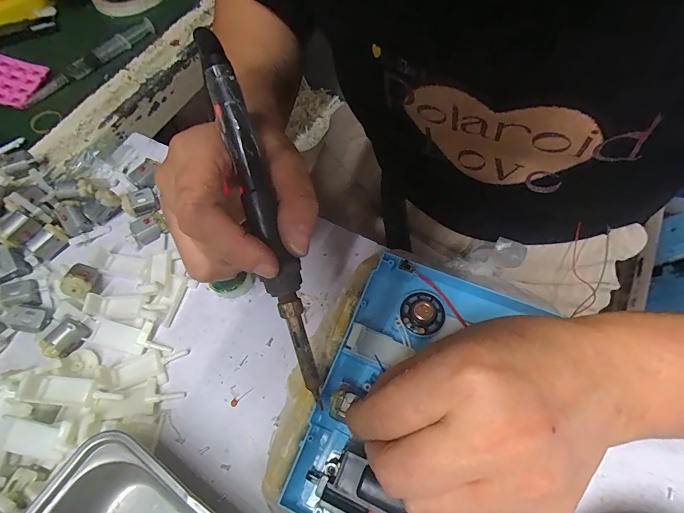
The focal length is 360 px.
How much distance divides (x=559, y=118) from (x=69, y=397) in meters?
0.324

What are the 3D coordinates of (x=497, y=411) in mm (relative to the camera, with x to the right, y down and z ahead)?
(55, 56, 129)

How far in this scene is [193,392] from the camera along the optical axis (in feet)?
0.810

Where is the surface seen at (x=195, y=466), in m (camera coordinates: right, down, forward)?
(-0.096, 0.138, 0.227)

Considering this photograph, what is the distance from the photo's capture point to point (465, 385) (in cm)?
13.3

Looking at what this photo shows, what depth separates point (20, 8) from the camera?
19.53 inches

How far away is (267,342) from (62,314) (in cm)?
15.2

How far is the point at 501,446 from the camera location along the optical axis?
0.413 ft

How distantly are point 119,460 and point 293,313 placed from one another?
132mm

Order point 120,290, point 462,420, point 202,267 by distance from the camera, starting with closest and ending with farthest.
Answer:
1. point 462,420
2. point 202,267
3. point 120,290

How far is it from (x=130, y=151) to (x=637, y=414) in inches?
16.21

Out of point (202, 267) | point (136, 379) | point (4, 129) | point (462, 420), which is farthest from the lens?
point (4, 129)

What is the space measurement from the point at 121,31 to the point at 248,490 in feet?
1.580

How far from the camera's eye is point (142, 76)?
371 millimetres

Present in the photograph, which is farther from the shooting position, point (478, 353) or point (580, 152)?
point (580, 152)

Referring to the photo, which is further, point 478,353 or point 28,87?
point 28,87

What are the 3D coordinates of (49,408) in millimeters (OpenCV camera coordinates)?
(-192, 100, 225)

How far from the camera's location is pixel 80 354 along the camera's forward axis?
250 millimetres

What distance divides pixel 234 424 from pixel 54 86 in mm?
401

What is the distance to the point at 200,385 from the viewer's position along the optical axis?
0.249 m

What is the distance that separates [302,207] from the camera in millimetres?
178

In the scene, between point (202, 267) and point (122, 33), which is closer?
point (202, 267)

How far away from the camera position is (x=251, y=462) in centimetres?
22.9
